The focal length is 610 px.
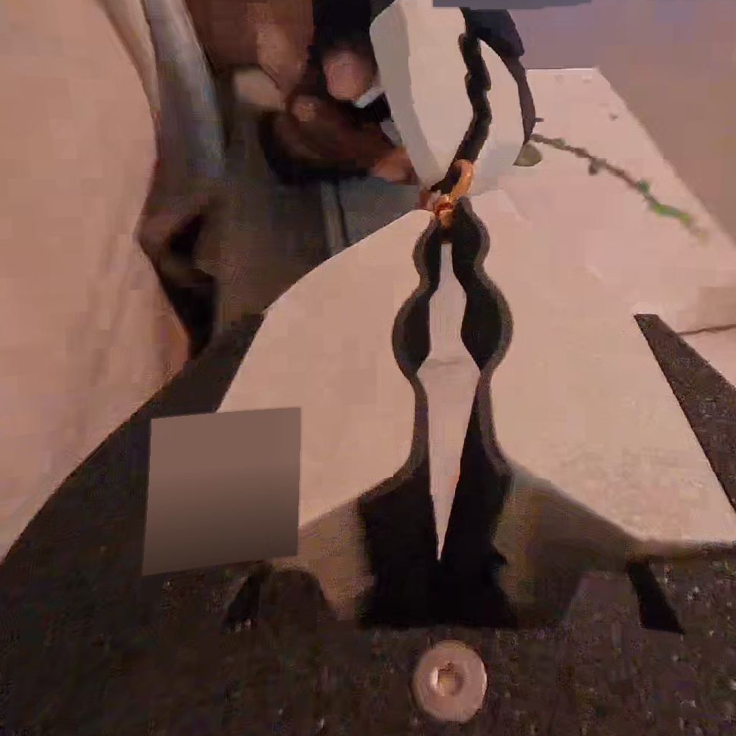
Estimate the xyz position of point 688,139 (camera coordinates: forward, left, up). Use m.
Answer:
(0.289, -0.173, 0.123)

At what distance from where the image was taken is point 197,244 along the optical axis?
25.8 centimetres

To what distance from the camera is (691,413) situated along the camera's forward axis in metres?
0.075

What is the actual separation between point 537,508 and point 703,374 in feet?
0.108

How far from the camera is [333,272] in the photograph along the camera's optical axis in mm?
104

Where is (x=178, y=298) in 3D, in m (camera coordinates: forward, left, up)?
(0.244, 0.070, 0.030)

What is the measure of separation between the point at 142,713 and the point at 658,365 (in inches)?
2.69

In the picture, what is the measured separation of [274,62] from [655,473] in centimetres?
23.1

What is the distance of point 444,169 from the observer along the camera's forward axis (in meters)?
0.146

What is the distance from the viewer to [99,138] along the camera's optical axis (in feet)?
0.563

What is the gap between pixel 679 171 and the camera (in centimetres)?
27.4

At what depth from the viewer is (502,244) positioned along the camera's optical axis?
0.106m

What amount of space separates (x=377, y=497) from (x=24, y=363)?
0.099m

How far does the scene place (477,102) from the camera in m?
0.169

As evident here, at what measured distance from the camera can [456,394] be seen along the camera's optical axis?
204 millimetres

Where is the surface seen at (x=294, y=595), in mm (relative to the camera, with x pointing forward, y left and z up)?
(65, 6, -21)
